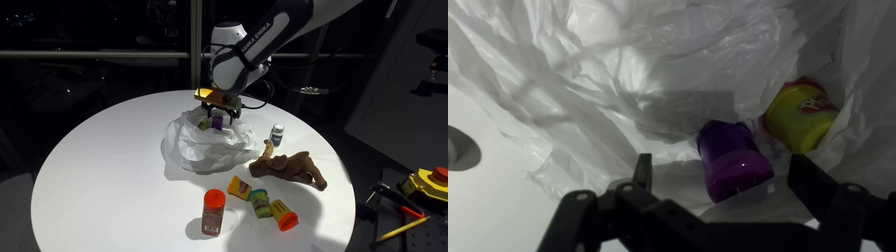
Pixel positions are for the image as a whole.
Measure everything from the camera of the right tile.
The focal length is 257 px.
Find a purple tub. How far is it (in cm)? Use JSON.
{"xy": [732, 161], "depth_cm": 15.6}
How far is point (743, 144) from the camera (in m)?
0.170
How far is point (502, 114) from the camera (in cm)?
18.5
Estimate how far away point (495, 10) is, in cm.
14.9
